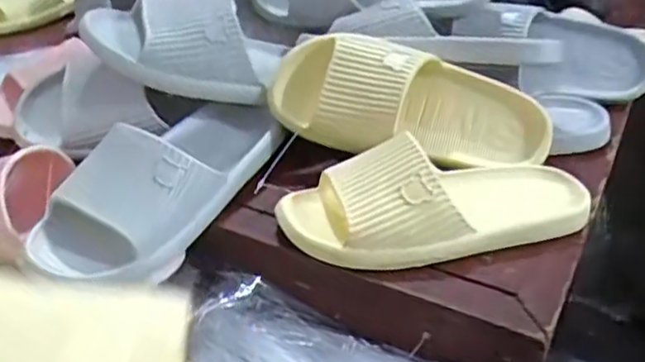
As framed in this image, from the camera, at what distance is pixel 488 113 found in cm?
57.0

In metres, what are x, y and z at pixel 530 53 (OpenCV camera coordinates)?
(0.192, -0.118, 0.585)

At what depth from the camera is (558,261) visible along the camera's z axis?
19.38 inches

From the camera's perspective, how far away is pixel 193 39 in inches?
21.89

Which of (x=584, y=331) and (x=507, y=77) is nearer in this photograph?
(x=507, y=77)

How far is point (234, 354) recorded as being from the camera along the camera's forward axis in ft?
1.58

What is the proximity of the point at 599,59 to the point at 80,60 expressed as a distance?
0.54 m

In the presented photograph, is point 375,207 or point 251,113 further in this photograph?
point 251,113

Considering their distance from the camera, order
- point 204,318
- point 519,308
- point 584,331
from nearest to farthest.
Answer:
point 519,308, point 204,318, point 584,331

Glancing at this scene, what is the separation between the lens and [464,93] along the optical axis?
0.55 metres

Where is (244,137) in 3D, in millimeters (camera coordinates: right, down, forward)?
(-73, -41, 590)

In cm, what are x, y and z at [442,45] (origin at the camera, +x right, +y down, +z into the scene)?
(11.2, -12.6, 59.0)

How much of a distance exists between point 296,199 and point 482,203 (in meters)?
0.17

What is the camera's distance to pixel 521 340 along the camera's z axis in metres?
0.43

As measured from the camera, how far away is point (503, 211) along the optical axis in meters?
0.57

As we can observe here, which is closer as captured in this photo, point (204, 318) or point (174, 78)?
point (204, 318)

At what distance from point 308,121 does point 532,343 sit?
0.26 metres

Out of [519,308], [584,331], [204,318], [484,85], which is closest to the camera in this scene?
[519,308]

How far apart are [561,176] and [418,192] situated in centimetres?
15.7

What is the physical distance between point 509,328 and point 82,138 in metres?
0.41

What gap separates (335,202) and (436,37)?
0.20 metres

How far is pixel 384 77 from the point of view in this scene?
53.6 centimetres

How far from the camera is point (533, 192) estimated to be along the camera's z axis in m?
0.55
